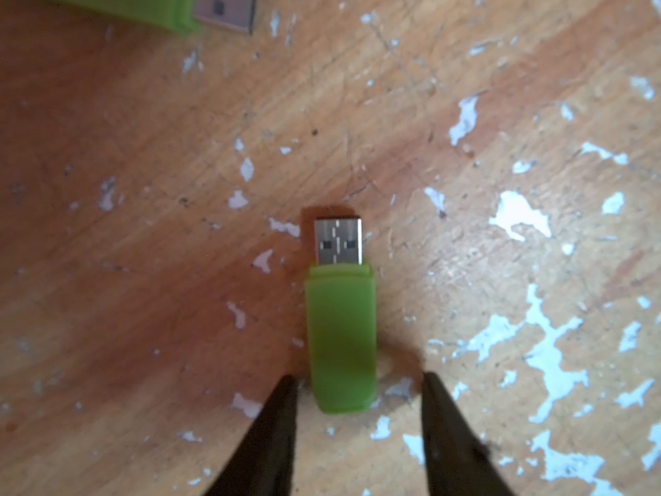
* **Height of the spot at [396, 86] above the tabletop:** 0.0 inches
